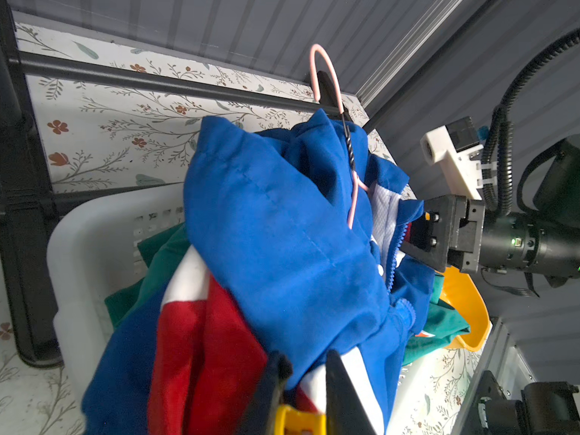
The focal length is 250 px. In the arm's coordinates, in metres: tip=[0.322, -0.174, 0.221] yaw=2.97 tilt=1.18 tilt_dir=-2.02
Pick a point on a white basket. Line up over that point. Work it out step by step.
White basket: pixel (95, 262)
Spot straight below the gripper: (297, 363)
Gap right in the image ≈ -0.090 m
Gap up in the image ≈ 0.062 m
Image right, in the arm's axes = (cos(yaw), sin(yaw)) = (cos(2.97), sin(2.97)) = (-0.985, 0.171)
Image up, in the arm's axes = (-sin(yaw), cos(yaw)) = (-0.171, -0.985)
Move = gap right · image right + gap up · image up = -0.090 · (-0.985, 0.171) + 0.062 · (-0.171, -0.985) = (0.078, -0.076) m
New position = tip + move = (0.322, -0.174) + (0.078, -0.076) = (0.400, -0.250) m
Length of the move = √(0.078² + (-0.076)²) = 0.109 m
Already lined up (within 0.02 m)? 0.109 ≥ 0.02, so no
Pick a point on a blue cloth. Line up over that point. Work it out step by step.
Blue cloth: pixel (268, 184)
Spot straight below the gripper: (297, 363)
Gap right in the image ≈ -0.022 m
Gap up in the image ≈ 0.070 m
Image right, in the arm's axes = (cos(yaw), sin(yaw)) = (cos(2.97), sin(2.97)) = (-0.985, 0.171)
Image up, in the arm's axes = (-sin(yaw), cos(yaw)) = (-0.171, -0.985)
Move = gap right · image right + gap up · image up = -0.022 · (-0.985, 0.171) + 0.070 · (-0.171, -0.985) = (0.010, -0.073) m
New position = tip + move = (0.322, -0.174) + (0.010, -0.073) = (0.332, -0.247) m
Length of the move = √(0.010² + (-0.073)²) = 0.074 m
Already lined up (within 0.02 m)? 0.074 ≥ 0.02, so no
